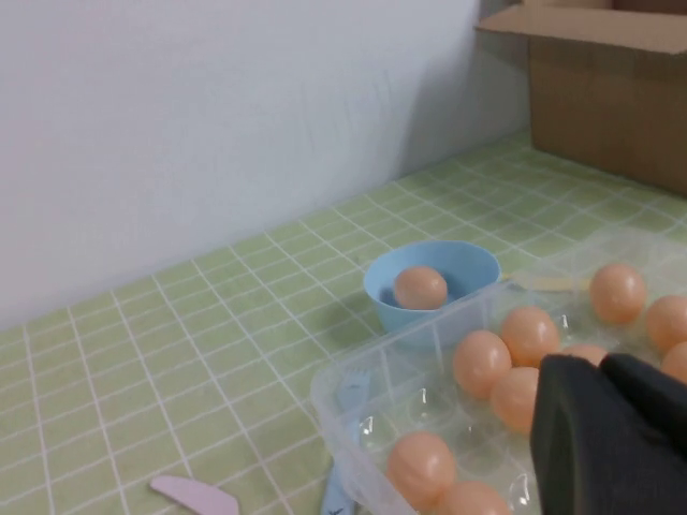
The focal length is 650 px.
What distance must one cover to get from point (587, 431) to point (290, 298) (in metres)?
0.580

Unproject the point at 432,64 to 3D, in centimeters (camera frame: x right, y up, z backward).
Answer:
(11.0, 25.4, -83.5)

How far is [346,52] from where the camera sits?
0.770m

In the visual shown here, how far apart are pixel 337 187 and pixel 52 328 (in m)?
0.371

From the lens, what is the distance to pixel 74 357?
63.2cm

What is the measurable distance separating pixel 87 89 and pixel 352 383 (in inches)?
16.30

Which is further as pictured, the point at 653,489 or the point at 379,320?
the point at 379,320

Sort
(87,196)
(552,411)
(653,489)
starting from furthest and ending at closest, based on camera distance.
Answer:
1. (87,196)
2. (552,411)
3. (653,489)

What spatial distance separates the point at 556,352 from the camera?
48.8cm

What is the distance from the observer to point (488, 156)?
0.899 meters

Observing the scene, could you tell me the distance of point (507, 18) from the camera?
789mm

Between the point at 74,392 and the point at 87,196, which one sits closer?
the point at 74,392

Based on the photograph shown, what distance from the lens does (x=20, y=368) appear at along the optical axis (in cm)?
63.3

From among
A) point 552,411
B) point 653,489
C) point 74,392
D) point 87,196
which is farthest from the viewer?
point 87,196

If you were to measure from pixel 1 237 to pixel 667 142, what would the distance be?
0.690m

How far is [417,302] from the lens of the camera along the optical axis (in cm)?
56.1

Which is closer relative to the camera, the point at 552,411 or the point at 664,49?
the point at 552,411

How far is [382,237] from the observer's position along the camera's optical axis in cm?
74.1

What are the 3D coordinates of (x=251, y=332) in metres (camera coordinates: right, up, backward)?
(-0.089, -0.065, -0.618)

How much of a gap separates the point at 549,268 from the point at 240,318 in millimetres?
296

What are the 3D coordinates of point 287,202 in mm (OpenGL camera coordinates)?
(-73, 77, -810)

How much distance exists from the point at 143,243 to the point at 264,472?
0.372 metres

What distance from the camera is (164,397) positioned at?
554 mm
